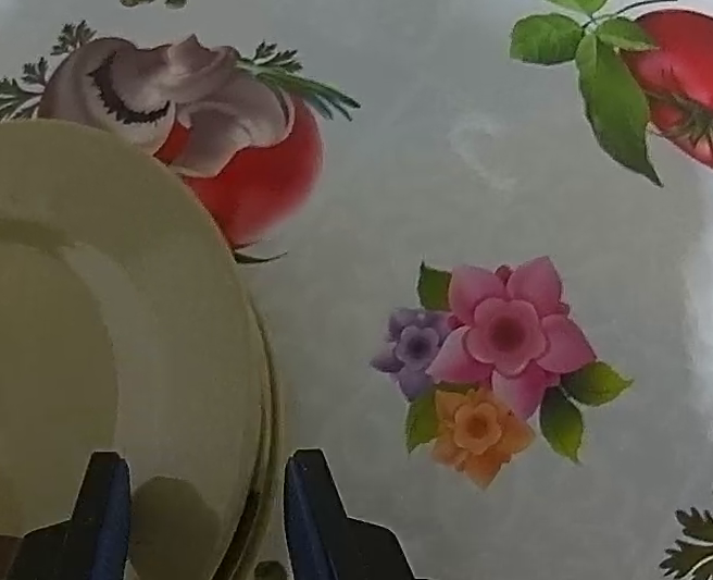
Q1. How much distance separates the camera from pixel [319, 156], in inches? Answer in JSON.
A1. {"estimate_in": 7.1}

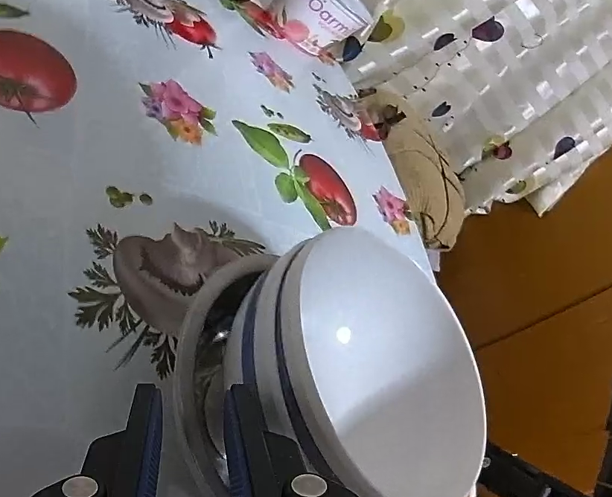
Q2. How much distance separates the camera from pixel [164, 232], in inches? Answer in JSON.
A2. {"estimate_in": 8.6}

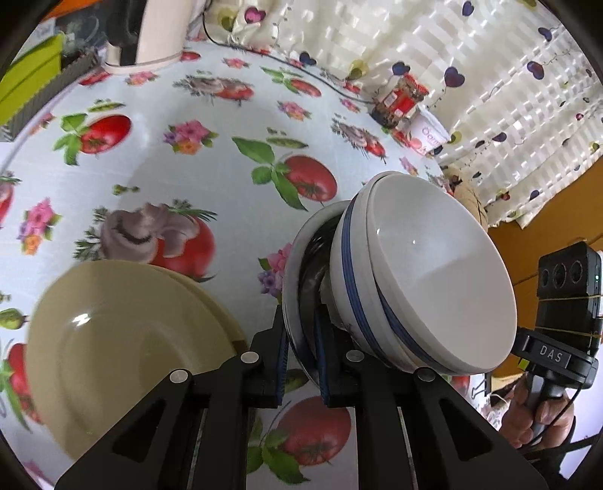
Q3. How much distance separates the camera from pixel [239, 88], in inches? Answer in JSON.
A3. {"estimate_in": 10.7}

